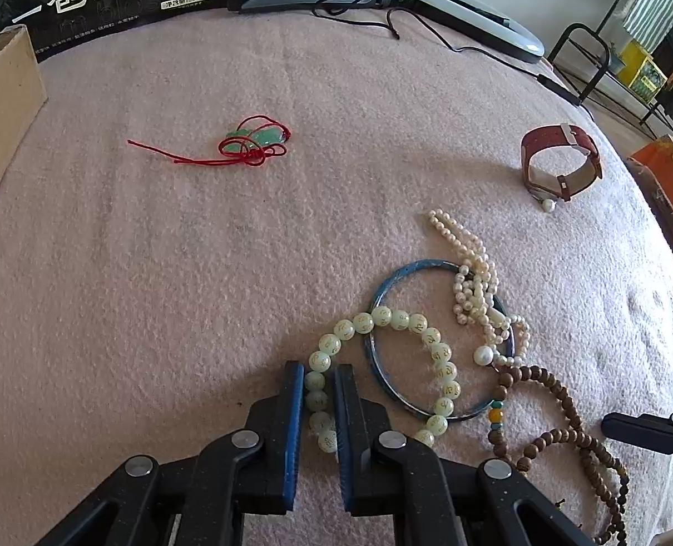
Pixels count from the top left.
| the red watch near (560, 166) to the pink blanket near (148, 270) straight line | 29.1 centimetres |
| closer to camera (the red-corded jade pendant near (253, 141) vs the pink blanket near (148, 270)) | The pink blanket |
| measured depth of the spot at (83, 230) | 11.9 centimetres |
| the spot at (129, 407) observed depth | 9.5 centimetres |
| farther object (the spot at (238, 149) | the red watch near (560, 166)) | The red watch near (560, 166) |
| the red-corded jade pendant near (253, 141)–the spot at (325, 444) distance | 13.9 centimetres |
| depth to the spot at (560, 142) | 16.0 centimetres |
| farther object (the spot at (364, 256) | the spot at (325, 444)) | The spot at (364, 256) |
